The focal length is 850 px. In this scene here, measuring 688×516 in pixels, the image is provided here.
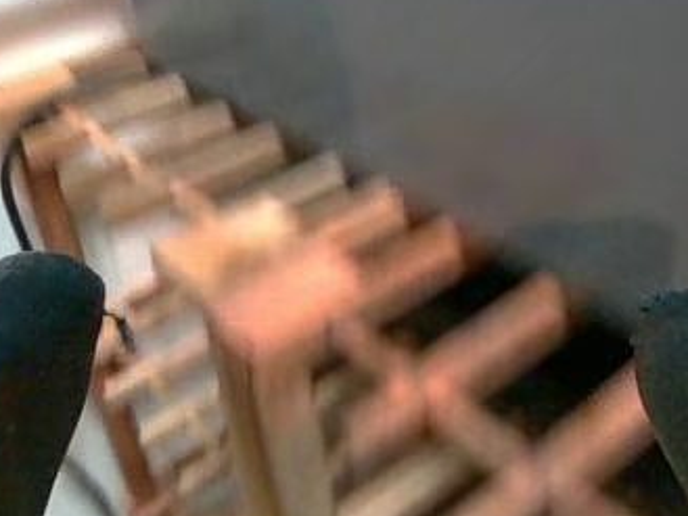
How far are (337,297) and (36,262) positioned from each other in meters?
0.20

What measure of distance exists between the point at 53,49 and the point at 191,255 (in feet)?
0.79

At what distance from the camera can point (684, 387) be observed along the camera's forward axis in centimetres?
9.3

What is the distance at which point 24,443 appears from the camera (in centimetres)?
7.7

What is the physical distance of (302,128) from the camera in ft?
1.23

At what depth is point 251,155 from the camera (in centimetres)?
39.0

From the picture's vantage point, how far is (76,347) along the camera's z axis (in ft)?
0.30

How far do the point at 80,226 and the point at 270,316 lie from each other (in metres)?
0.29

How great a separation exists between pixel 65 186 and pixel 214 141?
8.7cm

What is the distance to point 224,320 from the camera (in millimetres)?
264

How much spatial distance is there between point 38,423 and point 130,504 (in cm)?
63.6

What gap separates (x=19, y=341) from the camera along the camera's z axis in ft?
0.24

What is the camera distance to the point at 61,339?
0.282ft

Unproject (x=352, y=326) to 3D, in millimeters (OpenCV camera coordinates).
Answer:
(3, 23, 283)

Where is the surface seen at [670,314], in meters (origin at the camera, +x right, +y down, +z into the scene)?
(0.036, 0.006, 0.097)

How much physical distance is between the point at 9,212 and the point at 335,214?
255 millimetres

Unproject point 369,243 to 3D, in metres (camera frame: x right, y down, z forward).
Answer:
(0.009, -0.005, 0.308)

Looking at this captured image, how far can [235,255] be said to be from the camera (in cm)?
28.8
